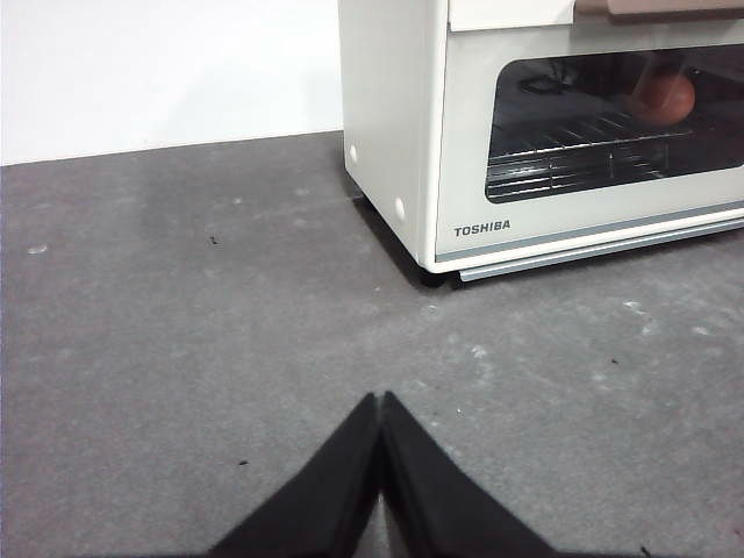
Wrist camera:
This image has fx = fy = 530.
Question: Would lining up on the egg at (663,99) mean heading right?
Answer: yes

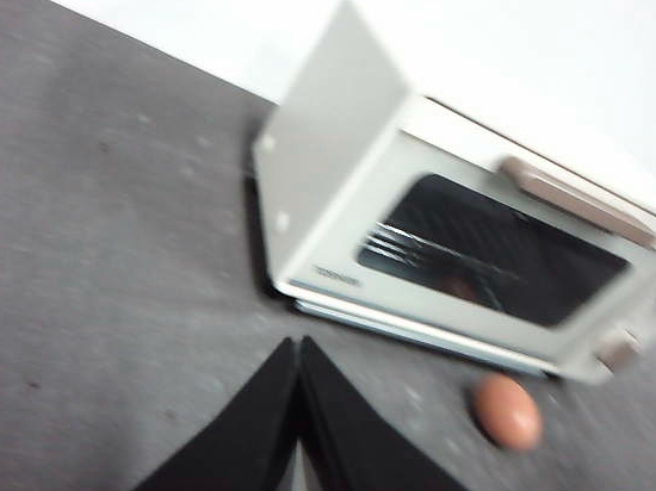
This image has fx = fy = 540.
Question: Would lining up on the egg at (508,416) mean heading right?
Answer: yes

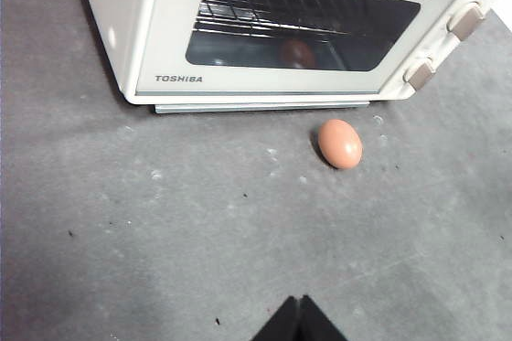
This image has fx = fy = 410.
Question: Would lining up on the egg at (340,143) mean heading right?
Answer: yes

